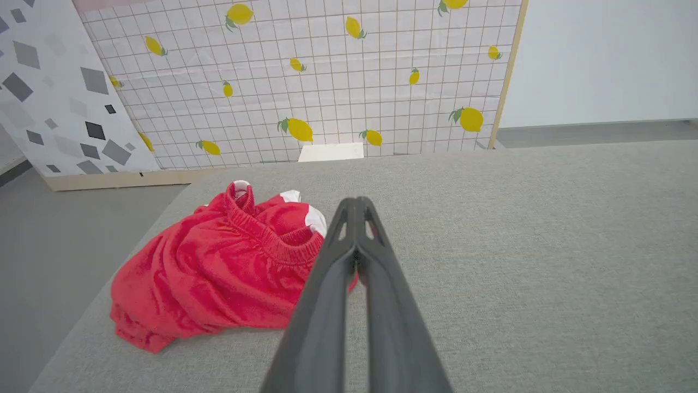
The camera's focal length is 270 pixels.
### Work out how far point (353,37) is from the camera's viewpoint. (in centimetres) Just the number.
71.0

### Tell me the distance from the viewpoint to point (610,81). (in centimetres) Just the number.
91.1

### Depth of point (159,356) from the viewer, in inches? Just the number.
8.1

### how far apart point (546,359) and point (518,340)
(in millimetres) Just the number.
20

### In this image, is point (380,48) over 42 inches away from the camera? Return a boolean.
False

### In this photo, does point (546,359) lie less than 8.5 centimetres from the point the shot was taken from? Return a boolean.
False

